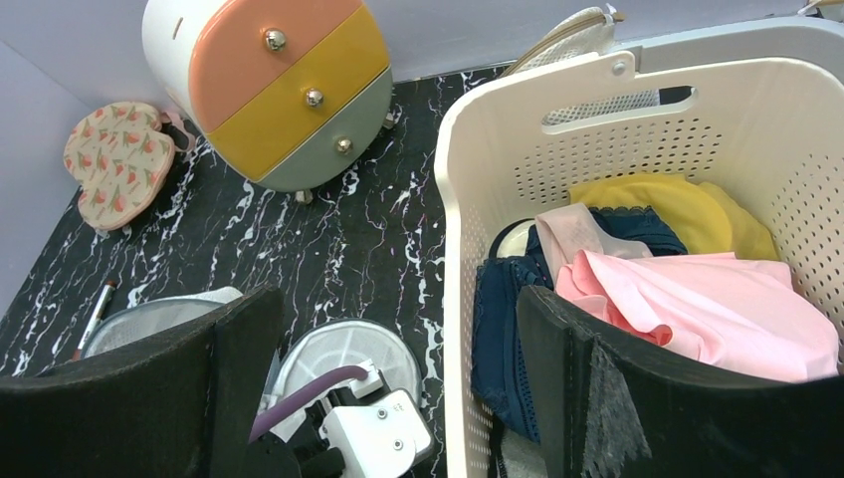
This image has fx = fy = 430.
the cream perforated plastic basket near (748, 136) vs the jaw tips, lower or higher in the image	Higher
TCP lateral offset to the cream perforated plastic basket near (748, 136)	Right by 26.7 cm
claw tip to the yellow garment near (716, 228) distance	32.7 cm
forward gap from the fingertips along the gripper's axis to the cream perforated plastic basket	19.0 cm
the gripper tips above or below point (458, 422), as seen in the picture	Above
